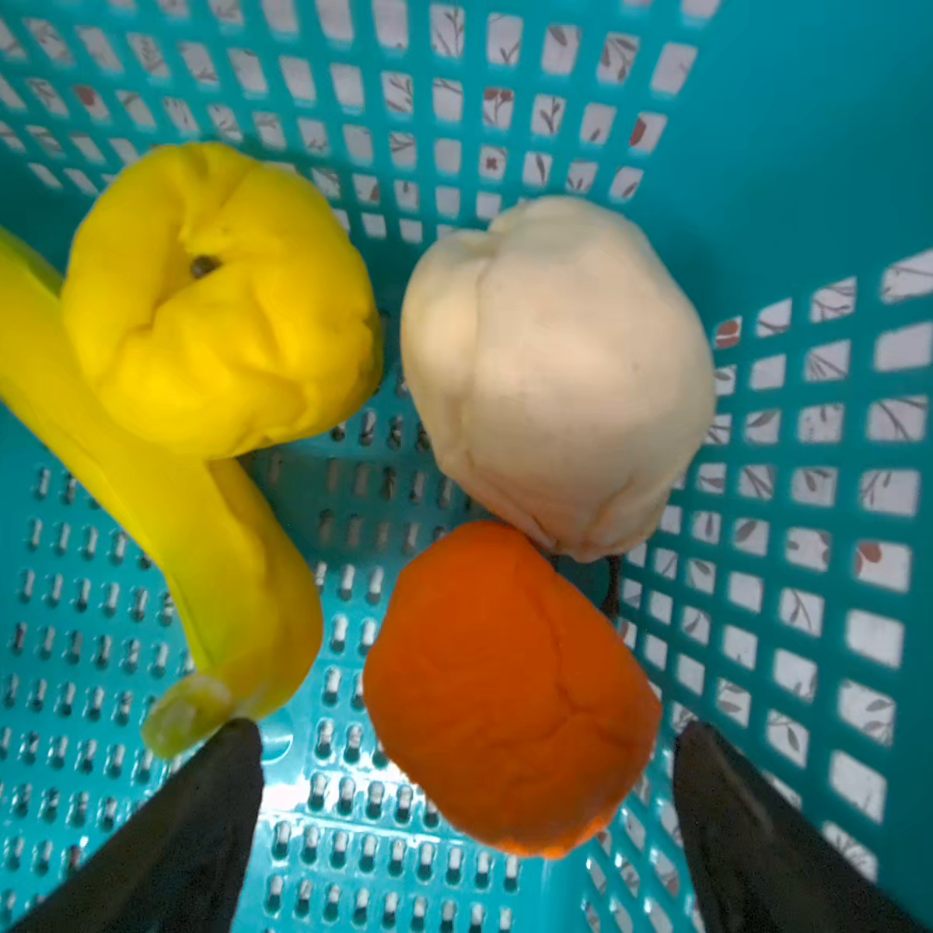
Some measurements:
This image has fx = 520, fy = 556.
Q1. Which side of the orange near 513,707 is the inner side, facing the yellow banana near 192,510, in the image, left or right?
A1. left

Q2. For someone standing opposite the camera and facing it, is the yellow banana to their right or left of the orange near 513,707?
A2. right

Q3. If the photo is cropped starting at the lower edge, would the yellow banana be removed before the orange near 513,707?
A3. no

